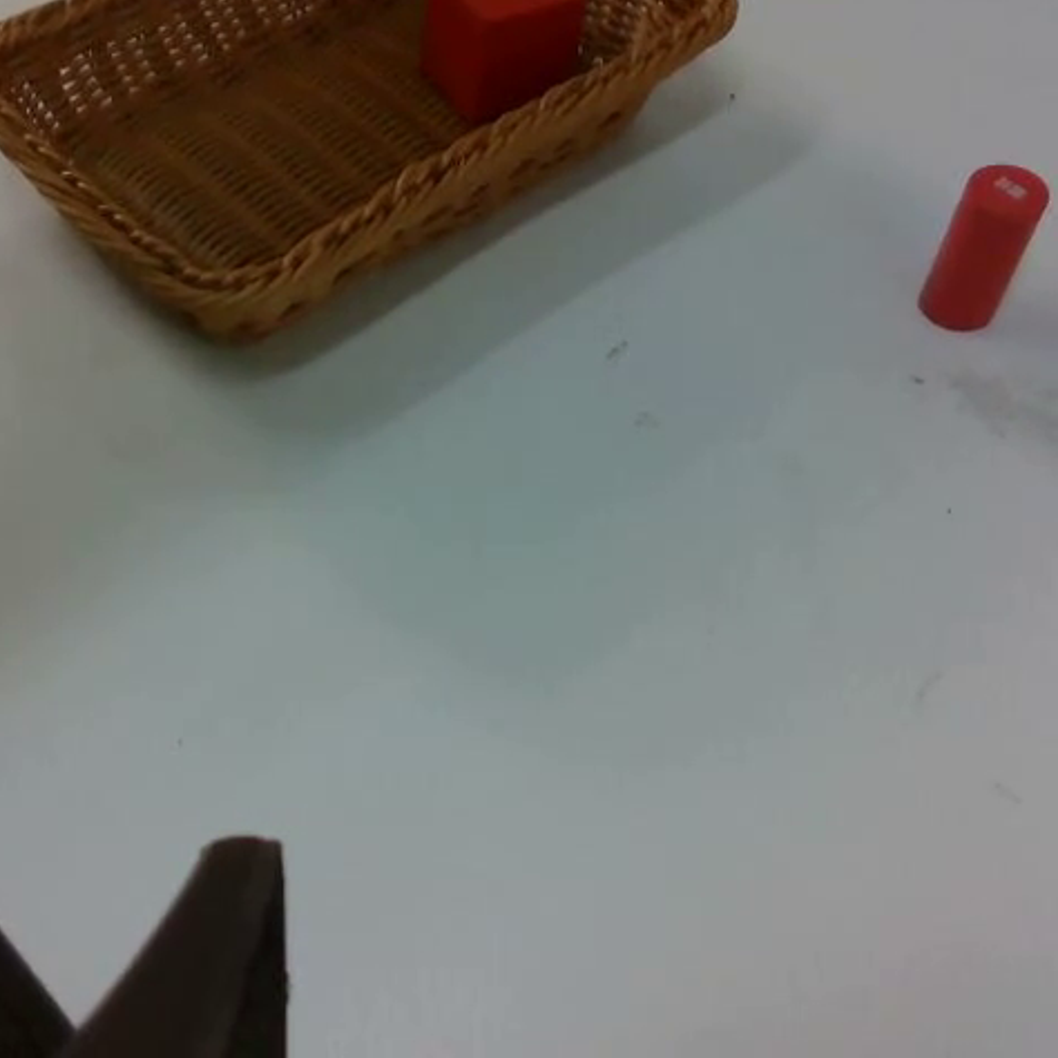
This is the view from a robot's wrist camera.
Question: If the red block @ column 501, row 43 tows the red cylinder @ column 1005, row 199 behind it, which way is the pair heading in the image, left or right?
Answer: left

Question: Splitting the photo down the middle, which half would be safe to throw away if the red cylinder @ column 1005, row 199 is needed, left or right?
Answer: left

